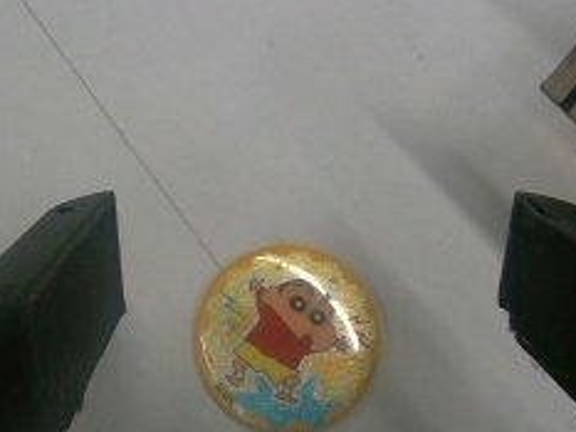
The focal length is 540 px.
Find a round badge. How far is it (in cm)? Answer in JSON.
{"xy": [288, 341], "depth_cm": 12.5}
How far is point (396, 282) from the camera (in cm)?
13.7
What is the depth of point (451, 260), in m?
0.139
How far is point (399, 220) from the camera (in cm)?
14.3
